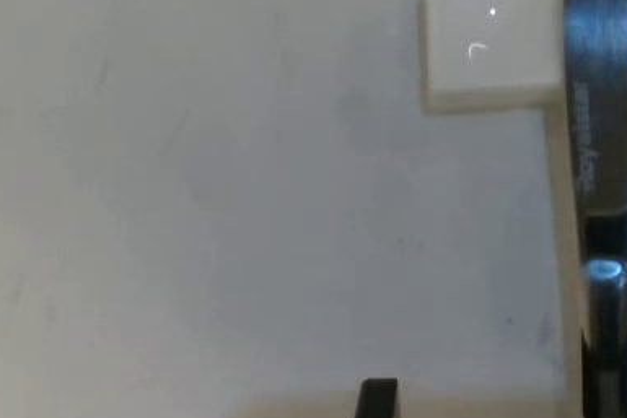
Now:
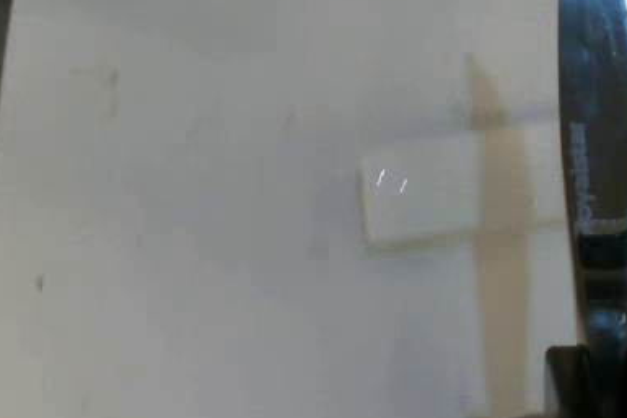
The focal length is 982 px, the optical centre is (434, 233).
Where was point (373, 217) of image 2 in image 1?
[439, 62]
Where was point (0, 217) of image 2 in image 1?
out of view
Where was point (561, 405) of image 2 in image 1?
on the gripper
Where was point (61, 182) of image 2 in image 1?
out of view
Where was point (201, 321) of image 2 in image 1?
[184, 193]
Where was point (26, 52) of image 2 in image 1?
out of view
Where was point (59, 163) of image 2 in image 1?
out of view
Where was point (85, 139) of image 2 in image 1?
out of view
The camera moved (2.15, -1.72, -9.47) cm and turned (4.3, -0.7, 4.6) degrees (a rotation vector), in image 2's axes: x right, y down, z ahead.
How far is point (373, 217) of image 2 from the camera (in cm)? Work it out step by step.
Same point in image 1: (439, 62)
Lens distortion: small
With the camera's turn undone = (439, 62) rotated by (-4.3, 0.7, -4.6) degrees = (440, 137)
Parallax in y = 137 - 217 = -80 px
Pixels from centre = 137 - 233 = -96 px
Depth = (focal length * move down - pixels from centre * move ahead) / parallax = (982 * (-1.72) - (-96) * (-9.47)) / (-80) = (-1689.04 - 909.12) / (-80) = -2598.16 / (-80) = 32.5 cm
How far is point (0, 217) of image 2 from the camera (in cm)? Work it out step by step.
Same point in image 1: out of view, so can't triangulate
Depth ~ 36.3 cm
